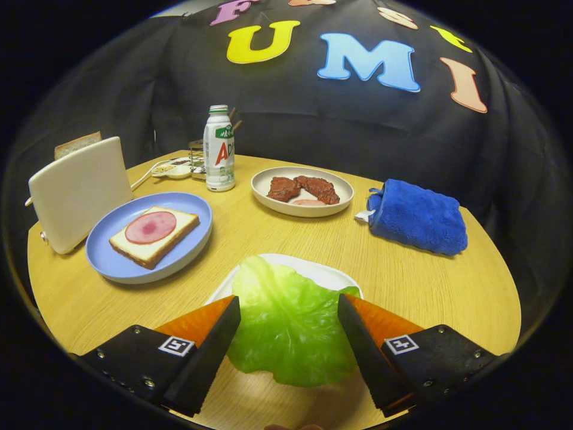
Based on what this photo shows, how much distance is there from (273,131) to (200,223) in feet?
1.600

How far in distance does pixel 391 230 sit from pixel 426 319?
159 mm

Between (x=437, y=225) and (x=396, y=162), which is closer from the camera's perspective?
(x=437, y=225)

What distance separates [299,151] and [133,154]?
2.838ft

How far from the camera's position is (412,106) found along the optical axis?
413 millimetres

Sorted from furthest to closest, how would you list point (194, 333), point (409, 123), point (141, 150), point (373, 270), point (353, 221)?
point (141, 150), point (409, 123), point (353, 221), point (373, 270), point (194, 333)

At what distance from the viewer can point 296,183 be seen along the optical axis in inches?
15.54

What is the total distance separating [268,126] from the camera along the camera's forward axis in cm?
60.6

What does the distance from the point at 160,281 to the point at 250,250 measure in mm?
128

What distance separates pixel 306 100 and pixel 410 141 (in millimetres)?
363

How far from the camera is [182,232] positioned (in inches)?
9.42

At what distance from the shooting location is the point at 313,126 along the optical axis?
56.7 centimetres

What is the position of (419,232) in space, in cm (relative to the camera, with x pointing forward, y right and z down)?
(24.3, 19.9, 2.8)

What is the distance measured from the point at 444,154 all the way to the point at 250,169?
2.076 ft

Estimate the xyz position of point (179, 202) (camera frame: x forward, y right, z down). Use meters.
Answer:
(0.313, -0.190, -0.028)

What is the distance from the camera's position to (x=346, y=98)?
48.1 cm

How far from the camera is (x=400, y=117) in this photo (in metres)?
0.456

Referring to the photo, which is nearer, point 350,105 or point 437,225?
point 437,225

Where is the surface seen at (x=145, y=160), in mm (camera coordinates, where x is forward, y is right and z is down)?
(855, -794, -361)

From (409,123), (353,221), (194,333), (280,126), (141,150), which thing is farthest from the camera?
(141,150)

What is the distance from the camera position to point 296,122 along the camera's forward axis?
57.3cm

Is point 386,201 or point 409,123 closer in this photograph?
point 386,201

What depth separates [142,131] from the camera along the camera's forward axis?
730 mm
